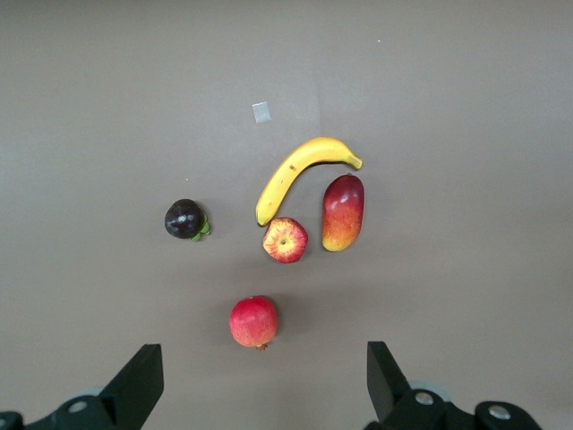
Q: To separate the pomegranate from the gripper, is it good advice to move the pomegranate toward the camera image's left?
A: Yes
Q: If the photo is cropped starting at the lower edge, would the banana be removed before the pomegranate?
A: No
